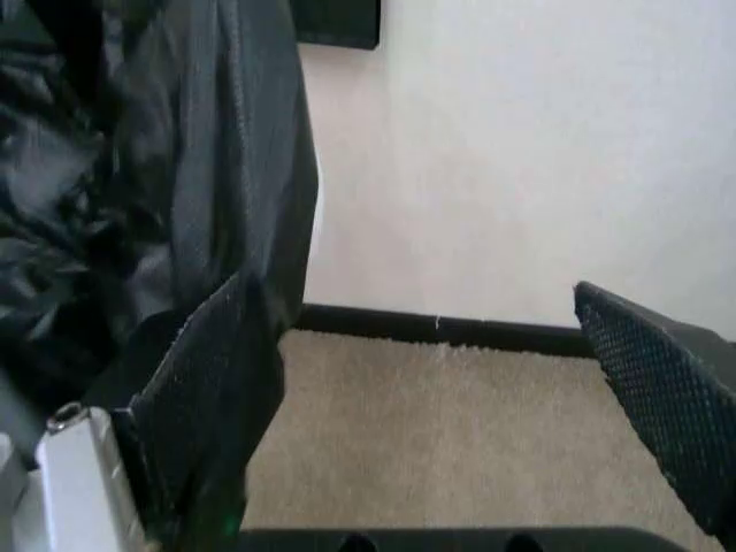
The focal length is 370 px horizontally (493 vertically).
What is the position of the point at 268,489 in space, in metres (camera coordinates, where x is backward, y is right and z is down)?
(-0.568, -0.146, 0.244)

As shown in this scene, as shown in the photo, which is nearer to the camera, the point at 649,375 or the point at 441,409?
the point at 649,375

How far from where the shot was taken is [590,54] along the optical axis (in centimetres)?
40.2

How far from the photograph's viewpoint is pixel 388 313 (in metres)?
0.673

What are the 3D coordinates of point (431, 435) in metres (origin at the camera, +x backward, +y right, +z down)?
(-0.600, 0.110, 0.191)

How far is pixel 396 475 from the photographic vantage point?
56.9cm

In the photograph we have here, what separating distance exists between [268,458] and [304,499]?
81mm

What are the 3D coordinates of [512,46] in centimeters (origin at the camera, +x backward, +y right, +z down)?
(-41.0, 16.4, -19.1)

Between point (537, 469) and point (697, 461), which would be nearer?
point (697, 461)

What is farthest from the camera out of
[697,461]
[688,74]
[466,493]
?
[466,493]

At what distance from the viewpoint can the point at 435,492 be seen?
552 millimetres

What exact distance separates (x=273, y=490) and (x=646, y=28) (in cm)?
64.2

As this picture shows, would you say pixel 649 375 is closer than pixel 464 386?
Yes

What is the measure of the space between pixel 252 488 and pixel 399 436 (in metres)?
0.236

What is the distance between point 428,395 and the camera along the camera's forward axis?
0.636m

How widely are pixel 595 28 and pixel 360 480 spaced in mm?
527

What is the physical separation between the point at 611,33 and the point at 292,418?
583mm

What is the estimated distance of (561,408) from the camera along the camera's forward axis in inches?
24.04

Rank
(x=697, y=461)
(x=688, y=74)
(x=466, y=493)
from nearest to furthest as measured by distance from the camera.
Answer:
1. (x=697, y=461)
2. (x=688, y=74)
3. (x=466, y=493)

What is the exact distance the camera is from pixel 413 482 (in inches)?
22.11

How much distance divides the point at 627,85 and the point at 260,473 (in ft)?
2.051

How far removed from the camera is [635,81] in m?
0.410

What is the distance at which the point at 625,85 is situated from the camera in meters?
0.414
